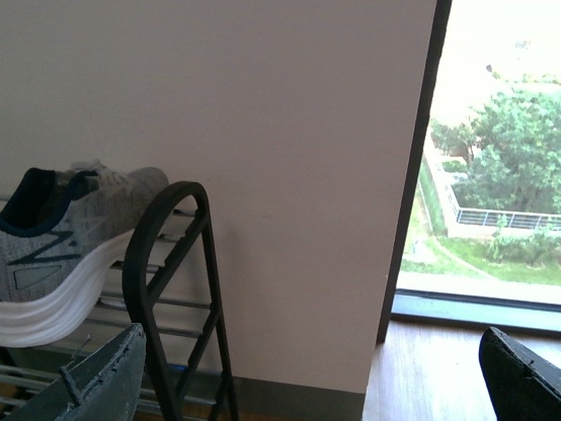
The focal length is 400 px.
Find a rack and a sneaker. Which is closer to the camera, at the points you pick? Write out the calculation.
Rack: pixel (172, 420), depth ≈ 46.3 cm
Sneaker: pixel (39, 257), depth ≈ 30.5 cm
Compare the depths: 30.5 < 46.3
Answer: sneaker
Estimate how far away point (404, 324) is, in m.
1.06
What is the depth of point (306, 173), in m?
0.51
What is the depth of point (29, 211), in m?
0.34
